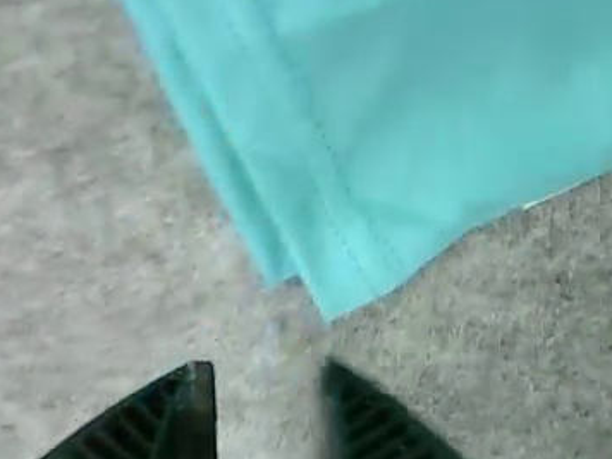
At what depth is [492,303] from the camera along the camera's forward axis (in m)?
0.195

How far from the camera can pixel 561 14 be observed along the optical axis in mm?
165

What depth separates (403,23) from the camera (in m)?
0.162

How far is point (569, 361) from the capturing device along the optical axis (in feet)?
0.667

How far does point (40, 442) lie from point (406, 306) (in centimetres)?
10.4

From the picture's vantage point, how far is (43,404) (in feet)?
0.658

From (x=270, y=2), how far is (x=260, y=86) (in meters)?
0.017

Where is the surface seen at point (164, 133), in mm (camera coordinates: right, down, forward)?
(-32, -22, 175)

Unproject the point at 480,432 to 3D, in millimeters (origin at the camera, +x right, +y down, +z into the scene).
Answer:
(46, 54, 210)

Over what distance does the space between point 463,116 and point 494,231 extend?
0.107ft

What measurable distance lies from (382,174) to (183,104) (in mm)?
46

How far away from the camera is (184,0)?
0.516 feet

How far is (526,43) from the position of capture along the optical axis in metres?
0.166

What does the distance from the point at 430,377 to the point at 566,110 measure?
0.074 metres

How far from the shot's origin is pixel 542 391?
206 mm

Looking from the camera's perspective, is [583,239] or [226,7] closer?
[226,7]

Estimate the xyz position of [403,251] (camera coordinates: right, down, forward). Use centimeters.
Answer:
(2.1, 0.5, 17.5)

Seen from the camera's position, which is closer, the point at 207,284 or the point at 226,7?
the point at 226,7

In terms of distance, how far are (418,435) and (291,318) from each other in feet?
0.288

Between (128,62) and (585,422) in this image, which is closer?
(128,62)

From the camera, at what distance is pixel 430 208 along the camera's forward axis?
0.174 meters
